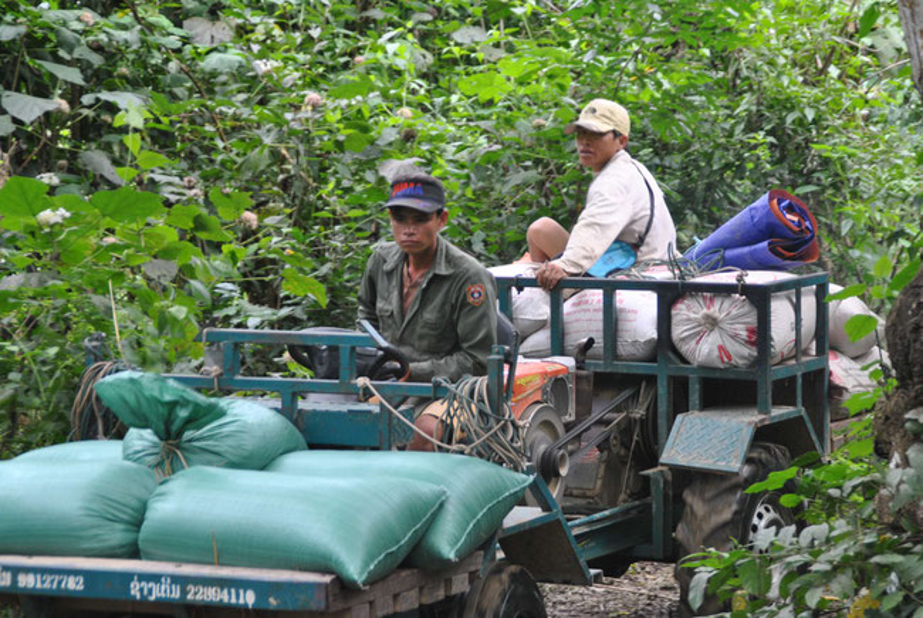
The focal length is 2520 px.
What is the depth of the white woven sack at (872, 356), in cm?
1421.9
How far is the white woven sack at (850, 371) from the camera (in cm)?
1371.1
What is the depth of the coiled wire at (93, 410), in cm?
960.9
